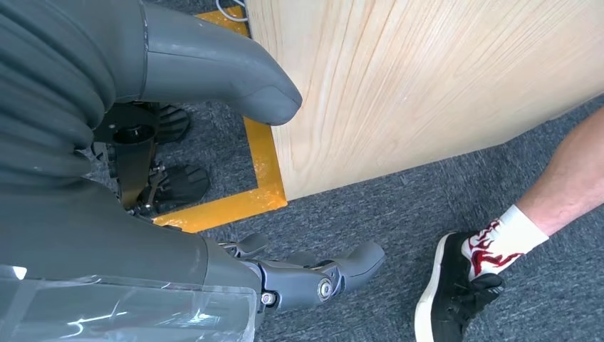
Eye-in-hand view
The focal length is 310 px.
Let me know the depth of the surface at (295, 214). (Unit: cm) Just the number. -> 74.2
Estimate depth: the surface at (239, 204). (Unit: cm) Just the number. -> 74.1
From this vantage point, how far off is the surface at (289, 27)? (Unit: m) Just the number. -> 0.184
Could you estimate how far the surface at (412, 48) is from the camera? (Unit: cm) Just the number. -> 24.0
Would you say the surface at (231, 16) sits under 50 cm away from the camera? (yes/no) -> No.
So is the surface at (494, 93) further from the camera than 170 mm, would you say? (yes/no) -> Yes.
